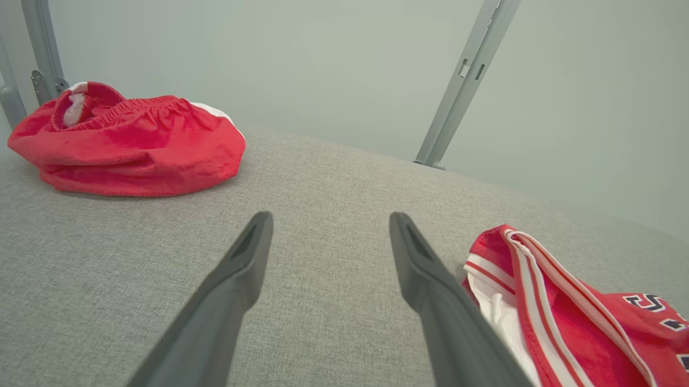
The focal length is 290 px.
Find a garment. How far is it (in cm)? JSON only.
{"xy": [111, 145], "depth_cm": 25.2}
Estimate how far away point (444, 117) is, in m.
0.733
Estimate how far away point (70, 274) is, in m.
0.196
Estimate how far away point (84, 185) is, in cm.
24.3
